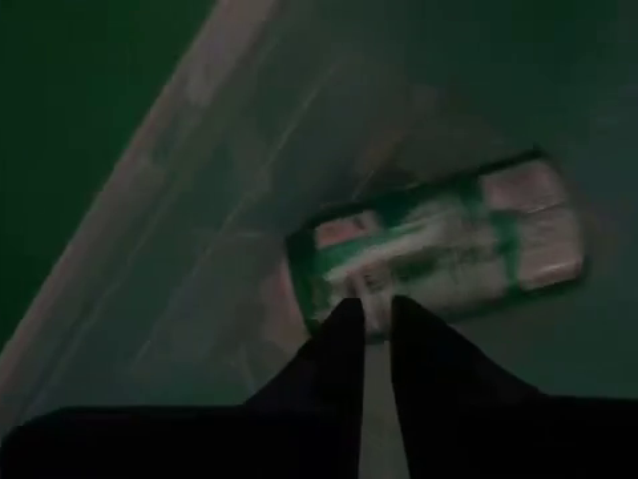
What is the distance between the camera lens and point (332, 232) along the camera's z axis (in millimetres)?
180

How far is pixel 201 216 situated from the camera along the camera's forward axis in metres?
0.24

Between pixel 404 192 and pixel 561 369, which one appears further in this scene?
pixel 561 369

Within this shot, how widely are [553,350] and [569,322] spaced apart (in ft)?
0.06

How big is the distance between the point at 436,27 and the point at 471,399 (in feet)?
0.70

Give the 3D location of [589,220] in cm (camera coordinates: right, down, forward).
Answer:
(13.9, -1.0, 22.1)

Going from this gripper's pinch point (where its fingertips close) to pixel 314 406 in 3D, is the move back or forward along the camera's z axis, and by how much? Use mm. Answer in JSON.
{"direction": "back", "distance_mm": 52}

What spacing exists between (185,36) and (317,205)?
0.12 meters

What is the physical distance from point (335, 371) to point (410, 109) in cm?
18.8

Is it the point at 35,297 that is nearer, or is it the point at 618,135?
the point at 618,135

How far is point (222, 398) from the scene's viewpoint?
0.25 meters

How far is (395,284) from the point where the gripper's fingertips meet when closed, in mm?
67

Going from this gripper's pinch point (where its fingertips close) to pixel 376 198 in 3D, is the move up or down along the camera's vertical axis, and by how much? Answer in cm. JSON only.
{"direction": "up", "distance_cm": 3.6}

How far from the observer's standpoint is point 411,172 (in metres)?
0.23

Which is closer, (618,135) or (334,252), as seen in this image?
(334,252)

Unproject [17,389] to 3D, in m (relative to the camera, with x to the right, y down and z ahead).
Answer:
(-0.181, 0.090, 0.259)

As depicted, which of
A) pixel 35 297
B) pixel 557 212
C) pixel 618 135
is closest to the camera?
pixel 557 212

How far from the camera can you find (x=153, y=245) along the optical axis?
0.24m

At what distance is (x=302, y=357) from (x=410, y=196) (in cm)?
11.8

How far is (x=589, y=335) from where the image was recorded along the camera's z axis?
226mm

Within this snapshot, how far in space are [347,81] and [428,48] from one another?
45 mm

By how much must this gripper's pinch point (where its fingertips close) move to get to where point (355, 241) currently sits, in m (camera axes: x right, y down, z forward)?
(0.004, -0.018, 0.067)

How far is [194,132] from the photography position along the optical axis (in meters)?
0.24

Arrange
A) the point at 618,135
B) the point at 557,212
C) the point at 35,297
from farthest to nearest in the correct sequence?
the point at 35,297 → the point at 618,135 → the point at 557,212

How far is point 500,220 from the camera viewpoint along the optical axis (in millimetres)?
169

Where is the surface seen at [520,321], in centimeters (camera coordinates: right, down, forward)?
(10.6, 4.3, 22.9)

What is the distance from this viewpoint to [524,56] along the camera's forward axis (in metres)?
0.22
